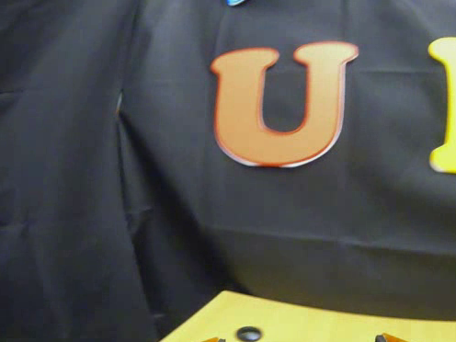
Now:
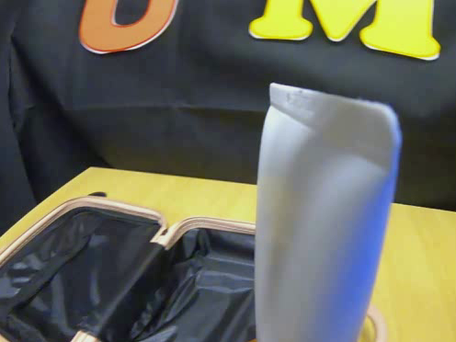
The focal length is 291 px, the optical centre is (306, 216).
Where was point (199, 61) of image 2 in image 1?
[377, 191]
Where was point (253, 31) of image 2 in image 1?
[434, 162]
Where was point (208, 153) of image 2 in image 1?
[377, 290]
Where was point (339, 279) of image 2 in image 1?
moved
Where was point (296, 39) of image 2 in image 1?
out of view
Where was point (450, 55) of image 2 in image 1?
out of view
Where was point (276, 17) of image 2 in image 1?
out of view
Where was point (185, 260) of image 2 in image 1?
out of view
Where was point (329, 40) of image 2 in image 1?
out of view
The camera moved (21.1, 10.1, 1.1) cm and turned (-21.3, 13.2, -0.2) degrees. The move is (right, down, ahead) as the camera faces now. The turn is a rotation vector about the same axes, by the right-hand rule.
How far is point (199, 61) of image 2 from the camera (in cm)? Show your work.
Match in image 1: (377, 191)
Lens distortion: too large to triangulate
Depth by eye: about 44.3 cm
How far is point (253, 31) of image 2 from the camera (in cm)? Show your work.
Match in image 1: (434, 162)
Lens distortion: too large to triangulate
Depth by eye: about 40.8 cm
